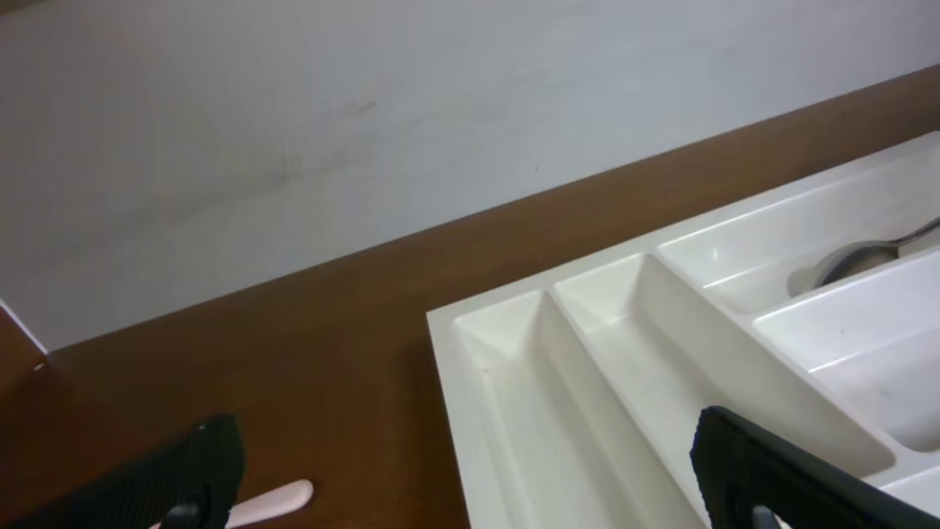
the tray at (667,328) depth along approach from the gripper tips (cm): 22.4
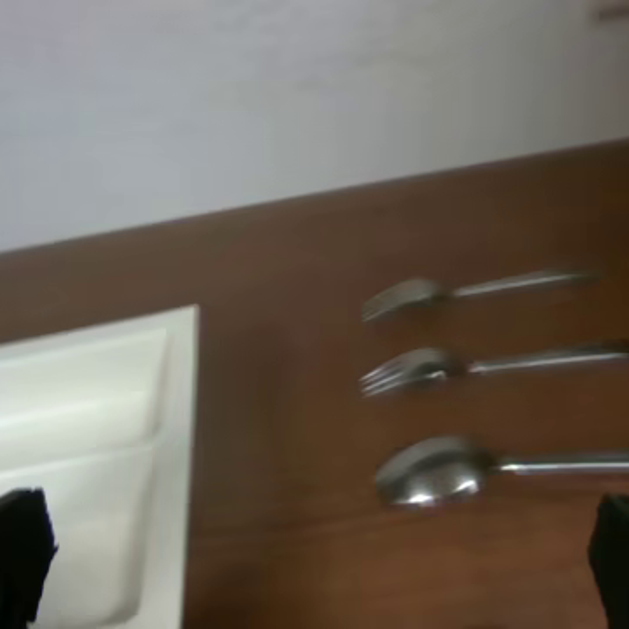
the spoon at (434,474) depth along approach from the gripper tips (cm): 18.5
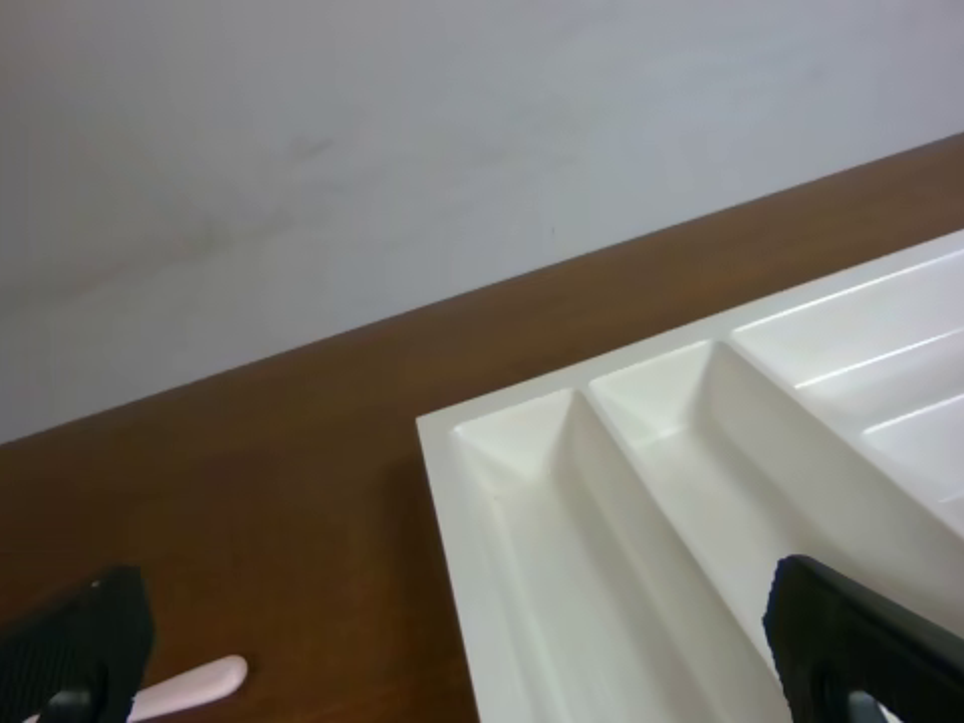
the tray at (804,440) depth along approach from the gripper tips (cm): 17.6
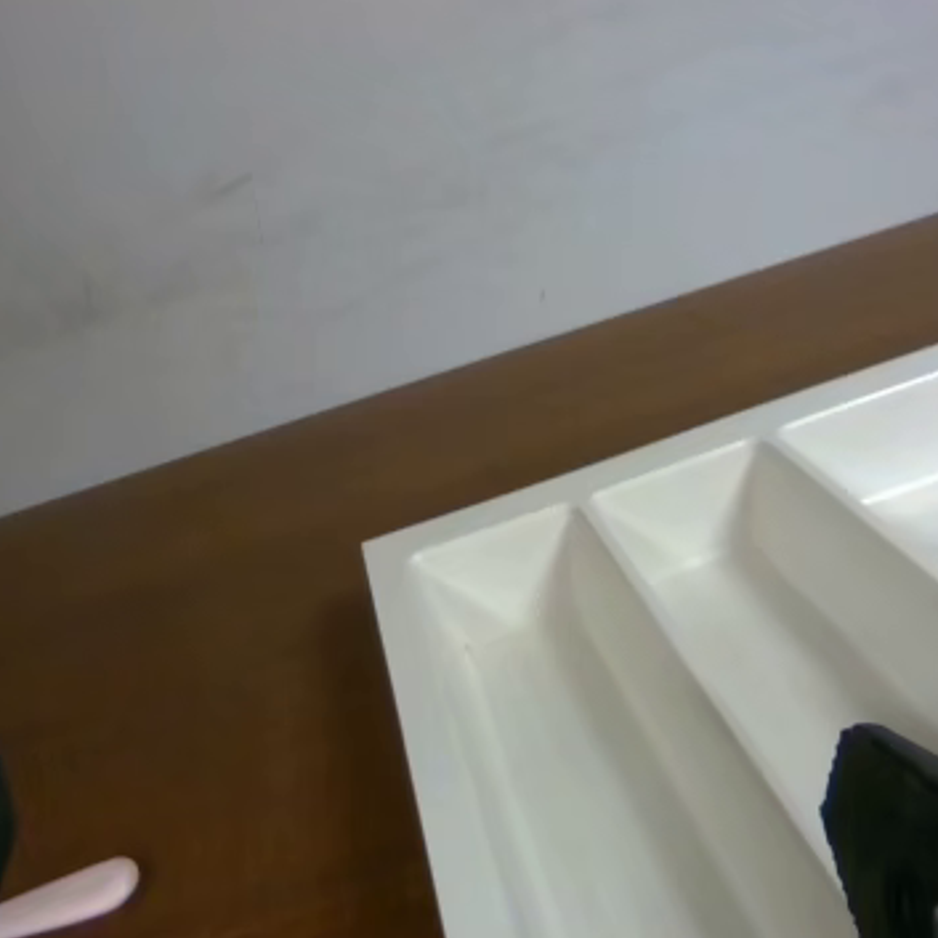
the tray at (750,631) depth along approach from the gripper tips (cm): 20.7
